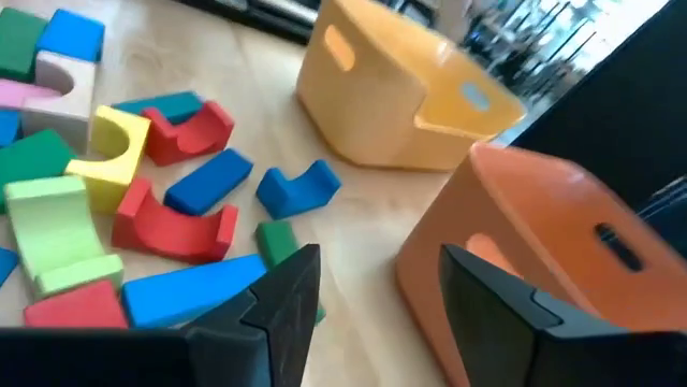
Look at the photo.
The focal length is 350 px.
Looking from the camera, where would a wedge on the blue block @ x=287, y=197 stop it from drifting sideways into the plain wooden arch block @ x=66, y=74, right or left?
left

If detections are sorted by top-left-origin y in descending order, which comes first, the blue block @ x=287, y=197 or the plain wooden arch block @ x=66, y=74?
the blue block

Which way should a wrist camera swing, right or left, to re-center its view from the blue block @ x=287, y=197 to the plain wooden arch block @ x=66, y=74?
left

